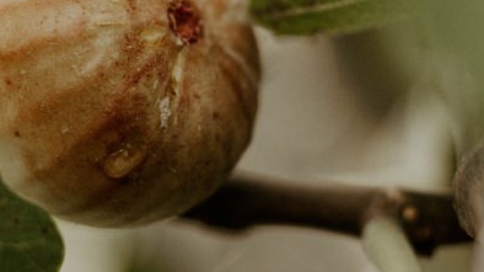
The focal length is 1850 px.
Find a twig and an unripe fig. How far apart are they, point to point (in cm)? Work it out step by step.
Twig: pixel (329, 209), depth ≈ 24.2 cm
Unripe fig: pixel (98, 65), depth ≈ 22.5 cm
Gap in the image plane ≈ 3.5 cm
Depth gap = 24.2 - 22.5 = 1.7 cm
Total distance = √(gap in the image plane² + depth gap²) = √(3.5² + 1.7²) = 3.9 cm
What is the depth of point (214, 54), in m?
0.238
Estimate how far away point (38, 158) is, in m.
0.227
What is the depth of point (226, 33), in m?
0.243
